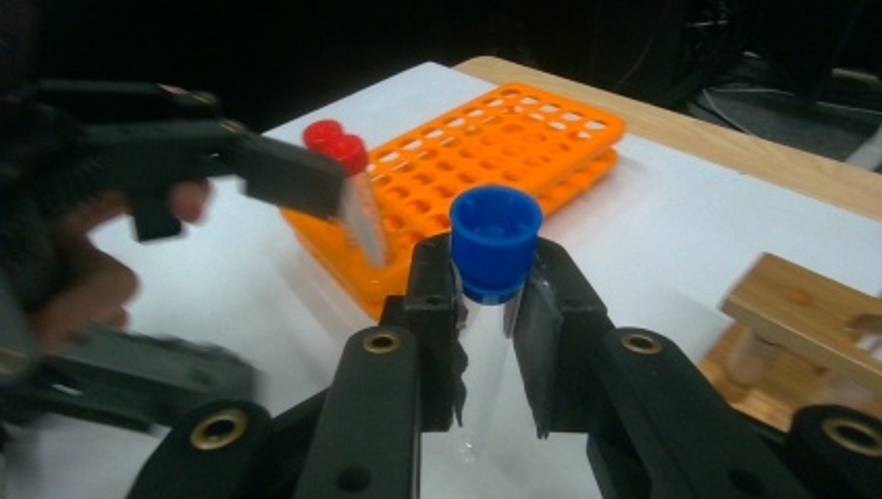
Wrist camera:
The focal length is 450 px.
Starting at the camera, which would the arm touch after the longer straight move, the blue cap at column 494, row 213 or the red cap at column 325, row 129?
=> the red cap
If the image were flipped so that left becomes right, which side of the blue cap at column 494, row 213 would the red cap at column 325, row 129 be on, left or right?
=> right
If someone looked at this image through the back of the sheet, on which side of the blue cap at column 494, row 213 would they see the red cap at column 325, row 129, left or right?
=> right
